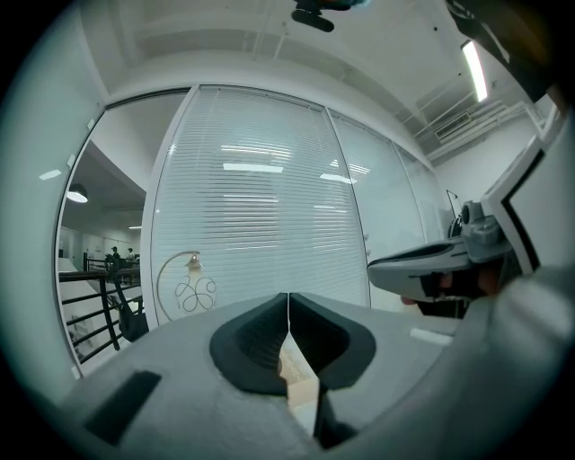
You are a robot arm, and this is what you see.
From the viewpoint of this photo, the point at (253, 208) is 60.7 cm away.
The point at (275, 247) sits 60.2 cm from the camera.
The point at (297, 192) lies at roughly 70.0 cm from the camera.
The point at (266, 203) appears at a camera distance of 63.3 cm.
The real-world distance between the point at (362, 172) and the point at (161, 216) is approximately 124.7 cm.
